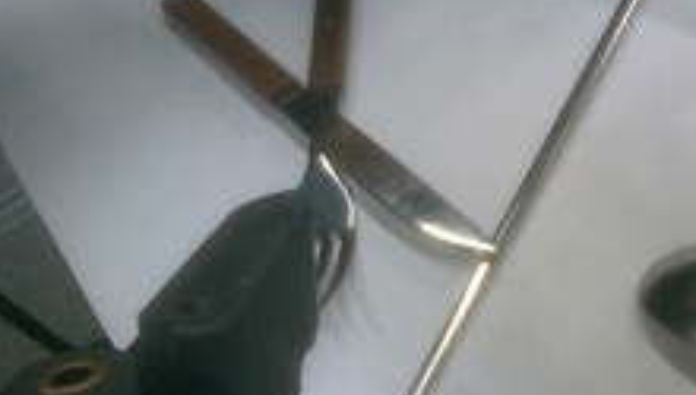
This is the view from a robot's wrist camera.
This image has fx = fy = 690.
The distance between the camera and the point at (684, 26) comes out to 24.2cm.
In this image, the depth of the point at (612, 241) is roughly 19.3cm.
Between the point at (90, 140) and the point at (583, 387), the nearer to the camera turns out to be the point at (583, 387).
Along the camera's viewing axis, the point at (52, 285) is 114.4cm out.
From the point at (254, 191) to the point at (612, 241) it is 12.0cm.
